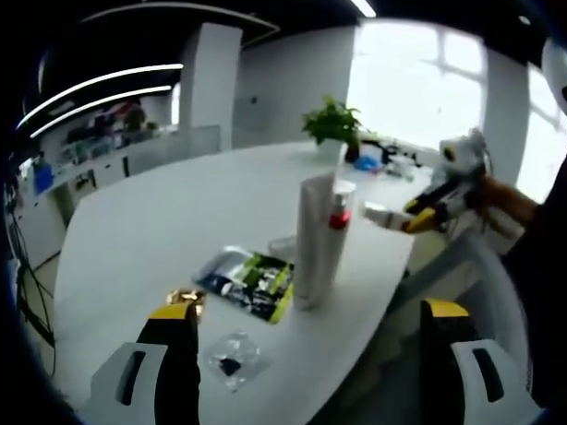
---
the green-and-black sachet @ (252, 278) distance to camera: 11.7 inches
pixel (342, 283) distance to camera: 11.7 inches
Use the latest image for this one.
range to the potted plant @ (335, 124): 38.2 inches
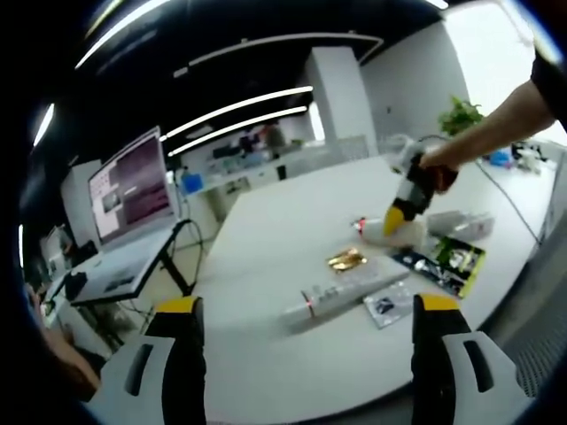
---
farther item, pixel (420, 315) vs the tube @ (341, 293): The tube @ (341, 293)
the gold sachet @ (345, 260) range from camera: 12.5 inches
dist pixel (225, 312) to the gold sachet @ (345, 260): 8.9 inches
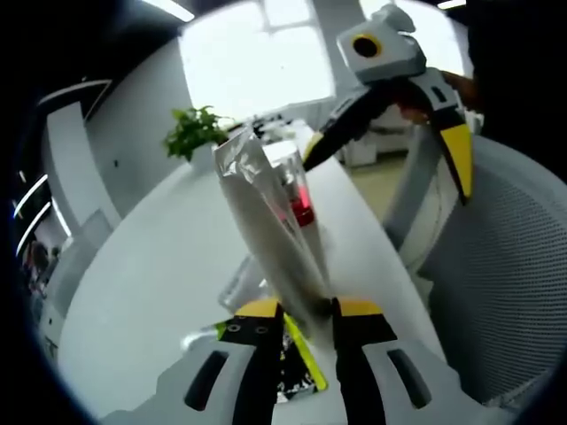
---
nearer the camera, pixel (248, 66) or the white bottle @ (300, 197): The white bottle @ (300, 197)
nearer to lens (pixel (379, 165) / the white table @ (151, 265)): The white table @ (151, 265)
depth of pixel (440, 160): 7.1 inches
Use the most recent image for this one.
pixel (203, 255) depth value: 12.2 inches
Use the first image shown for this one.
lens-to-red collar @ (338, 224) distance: 8.8 inches
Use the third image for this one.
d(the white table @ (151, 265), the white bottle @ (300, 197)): 16.2 inches
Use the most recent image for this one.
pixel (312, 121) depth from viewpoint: 79.7 inches
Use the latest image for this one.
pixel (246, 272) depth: 8.6 inches
